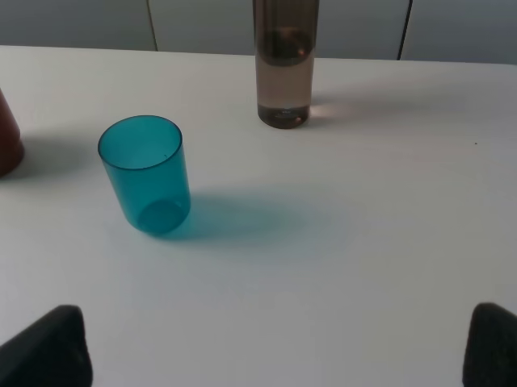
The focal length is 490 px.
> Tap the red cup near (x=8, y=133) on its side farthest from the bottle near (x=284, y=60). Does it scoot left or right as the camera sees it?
right
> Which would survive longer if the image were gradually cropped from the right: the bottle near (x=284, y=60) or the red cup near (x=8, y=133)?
the red cup
